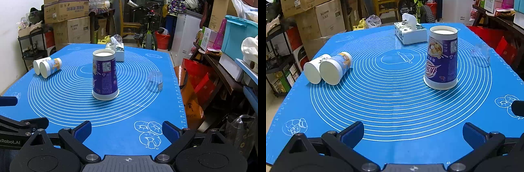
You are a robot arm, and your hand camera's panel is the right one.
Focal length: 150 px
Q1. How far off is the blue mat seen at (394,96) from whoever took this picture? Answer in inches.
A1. ~12.3 in

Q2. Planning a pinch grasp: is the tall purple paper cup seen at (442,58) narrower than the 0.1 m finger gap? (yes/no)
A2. yes

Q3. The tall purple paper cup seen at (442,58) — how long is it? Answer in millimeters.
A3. ~136 mm

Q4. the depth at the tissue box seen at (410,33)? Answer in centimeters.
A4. ~48.2 cm

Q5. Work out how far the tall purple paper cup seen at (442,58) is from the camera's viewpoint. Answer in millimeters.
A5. ~284 mm

